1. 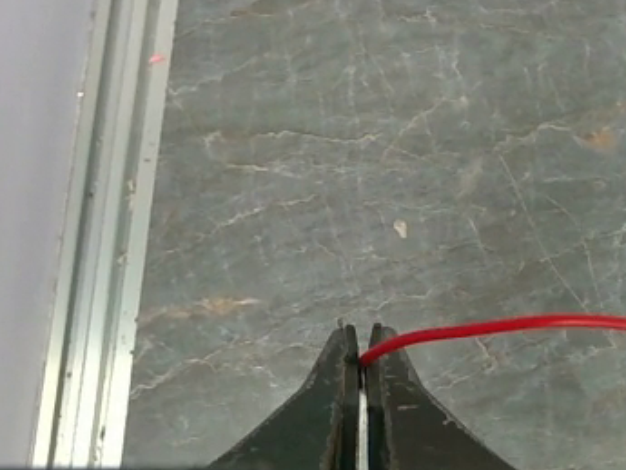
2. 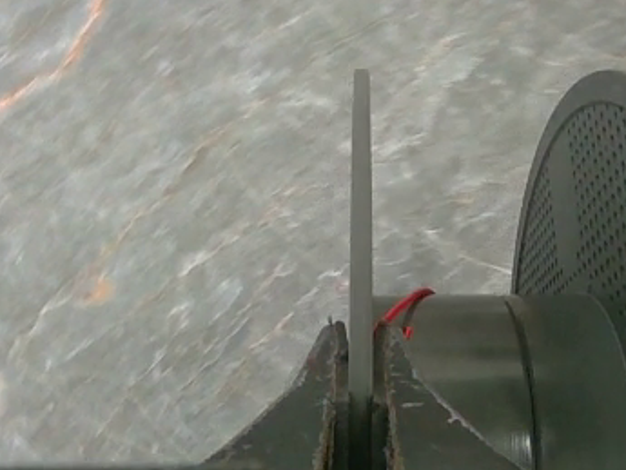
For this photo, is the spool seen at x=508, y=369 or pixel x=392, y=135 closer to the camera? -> the spool seen at x=508, y=369
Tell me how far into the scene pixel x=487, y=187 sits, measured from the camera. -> 0.40m
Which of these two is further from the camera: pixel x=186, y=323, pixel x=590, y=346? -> pixel x=186, y=323
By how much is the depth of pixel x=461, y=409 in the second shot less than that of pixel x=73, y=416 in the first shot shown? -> 0.28m
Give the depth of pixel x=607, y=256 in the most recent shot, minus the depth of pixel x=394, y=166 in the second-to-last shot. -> -0.25m
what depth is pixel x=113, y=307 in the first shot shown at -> 0.44m
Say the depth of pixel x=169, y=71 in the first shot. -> 0.45m
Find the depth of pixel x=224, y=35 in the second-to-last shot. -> 0.45m
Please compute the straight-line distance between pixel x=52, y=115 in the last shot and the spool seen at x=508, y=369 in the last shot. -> 0.38m
